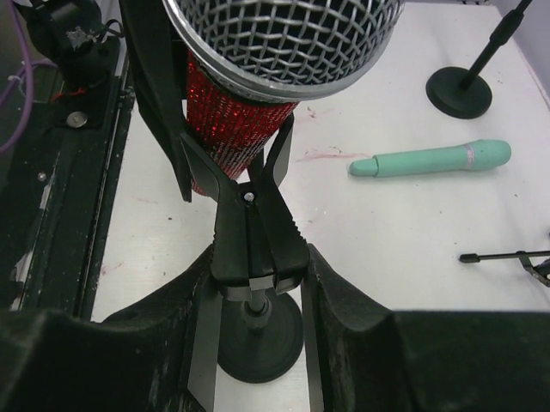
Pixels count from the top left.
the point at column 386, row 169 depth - 47 cm
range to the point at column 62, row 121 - 50 cm
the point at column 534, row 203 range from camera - 49 cm
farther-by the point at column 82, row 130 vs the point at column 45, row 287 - 10 cm
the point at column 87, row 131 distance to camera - 50 cm
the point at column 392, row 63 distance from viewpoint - 61 cm
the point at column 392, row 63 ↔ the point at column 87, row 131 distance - 53 cm
